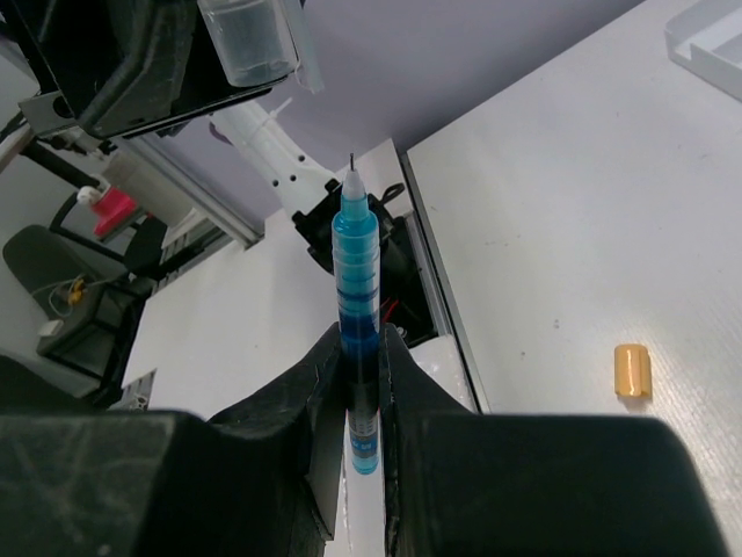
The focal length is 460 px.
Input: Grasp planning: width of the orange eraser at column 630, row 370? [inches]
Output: 1.0 inches
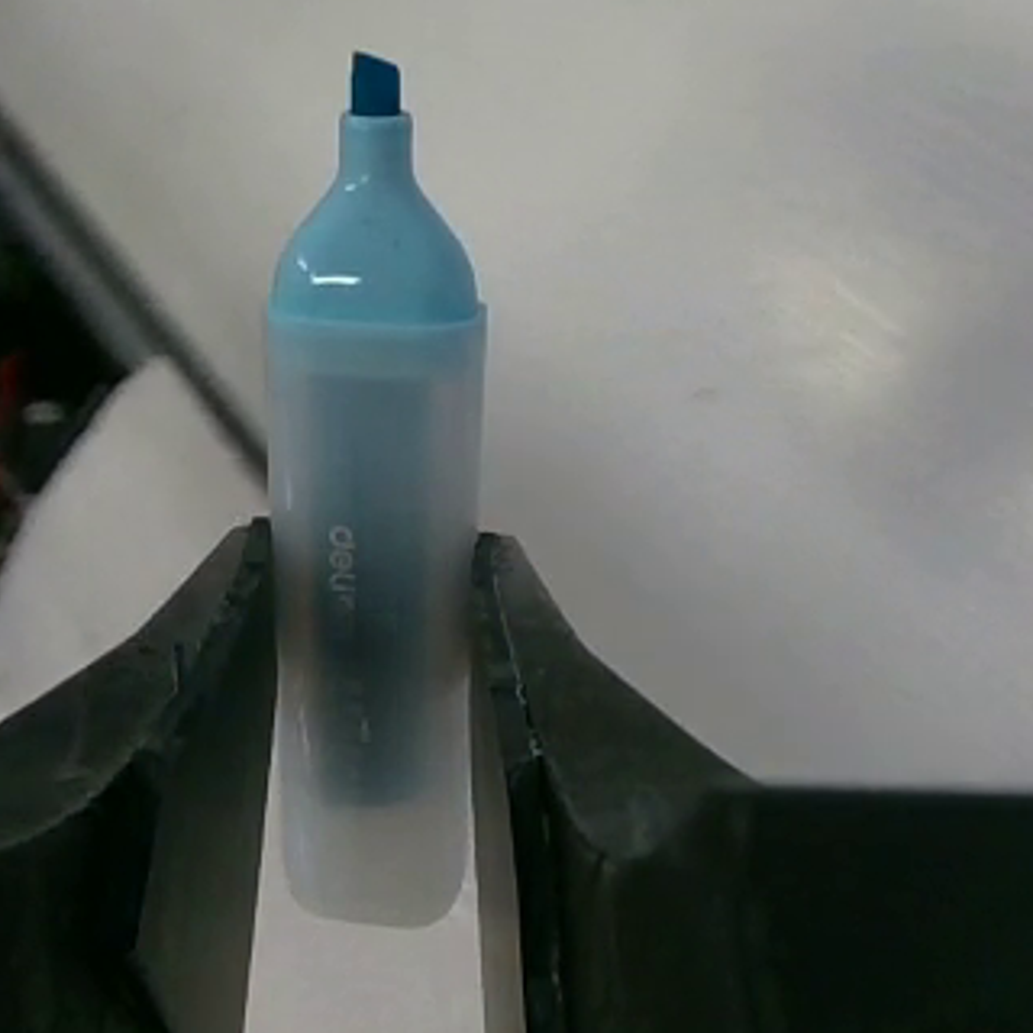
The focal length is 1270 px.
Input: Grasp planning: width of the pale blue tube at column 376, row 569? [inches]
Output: 0.9 inches
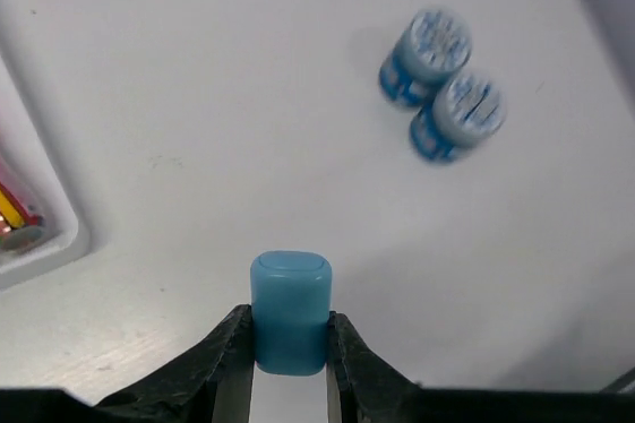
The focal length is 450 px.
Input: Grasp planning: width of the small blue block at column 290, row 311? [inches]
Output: 0.9 inches
